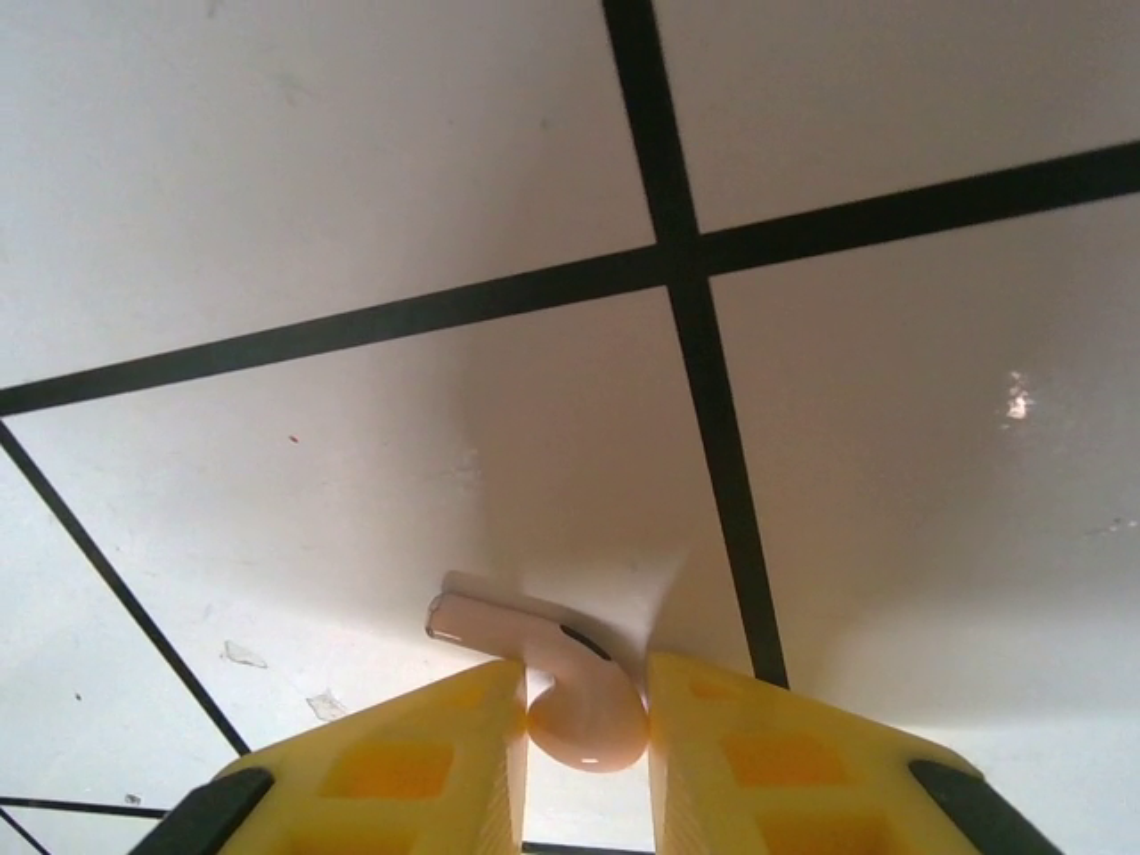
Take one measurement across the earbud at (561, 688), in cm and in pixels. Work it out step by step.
Real size ~ 3.1 cm
Edges: (476, 601), (633, 761)
Apparent size = sqrt((633 - 476)**2 + (761 - 601)**2) = 224 px
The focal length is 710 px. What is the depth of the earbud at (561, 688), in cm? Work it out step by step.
Distance = focal length * real size / apparent size = 710 * 3.1 / 224 = 9.8 cm
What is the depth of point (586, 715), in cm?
9.2
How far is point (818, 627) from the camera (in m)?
0.083
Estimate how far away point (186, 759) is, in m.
0.140
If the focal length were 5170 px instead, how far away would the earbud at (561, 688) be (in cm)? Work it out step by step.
Distance = focal length * real size / apparent size = 5170 * 3.1 / 224 = 71.5 cm
